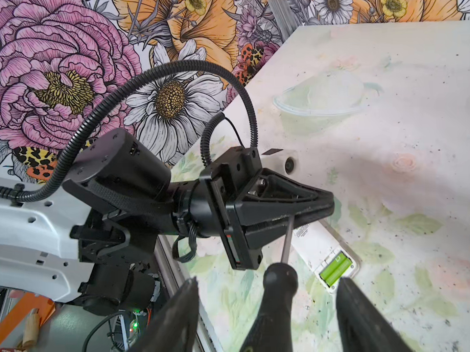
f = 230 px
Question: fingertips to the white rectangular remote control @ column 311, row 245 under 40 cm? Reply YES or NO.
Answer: YES.

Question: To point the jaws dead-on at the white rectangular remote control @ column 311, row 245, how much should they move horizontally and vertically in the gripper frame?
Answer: Right: 6.9 cm / down: 17.1 cm.

